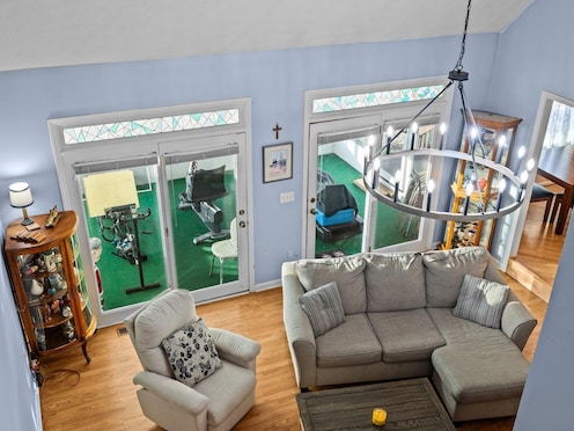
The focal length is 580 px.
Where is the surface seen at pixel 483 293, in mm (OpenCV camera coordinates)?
(1867, 744, 5460)

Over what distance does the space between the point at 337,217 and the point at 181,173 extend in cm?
210

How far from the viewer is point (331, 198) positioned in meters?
6.83

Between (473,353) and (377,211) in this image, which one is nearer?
(473,353)

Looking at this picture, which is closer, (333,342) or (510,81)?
(333,342)

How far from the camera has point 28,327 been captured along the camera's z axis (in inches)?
198

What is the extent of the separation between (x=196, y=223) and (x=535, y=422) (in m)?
5.35

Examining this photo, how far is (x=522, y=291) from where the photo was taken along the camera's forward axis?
21.9 feet

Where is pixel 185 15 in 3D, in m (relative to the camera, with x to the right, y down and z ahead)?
(-0.83, -1.63, 4.72)

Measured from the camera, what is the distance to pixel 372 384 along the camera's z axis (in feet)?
17.0

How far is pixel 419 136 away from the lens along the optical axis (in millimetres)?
6850

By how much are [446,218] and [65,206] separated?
147 inches

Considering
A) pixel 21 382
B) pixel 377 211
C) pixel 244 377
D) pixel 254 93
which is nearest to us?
pixel 21 382

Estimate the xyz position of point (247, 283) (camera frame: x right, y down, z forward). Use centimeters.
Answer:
(-46, 79, 667)

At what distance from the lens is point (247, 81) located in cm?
568

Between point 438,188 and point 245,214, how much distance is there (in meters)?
2.51

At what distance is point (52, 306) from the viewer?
5232 millimetres

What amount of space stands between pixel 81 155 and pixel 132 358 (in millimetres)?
2038

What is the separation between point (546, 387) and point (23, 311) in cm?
479

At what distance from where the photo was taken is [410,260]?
571 cm

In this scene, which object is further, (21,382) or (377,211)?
(377,211)

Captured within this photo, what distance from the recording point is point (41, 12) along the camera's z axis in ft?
13.7

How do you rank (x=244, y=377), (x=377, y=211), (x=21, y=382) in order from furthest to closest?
1. (x=377, y=211)
2. (x=244, y=377)
3. (x=21, y=382)
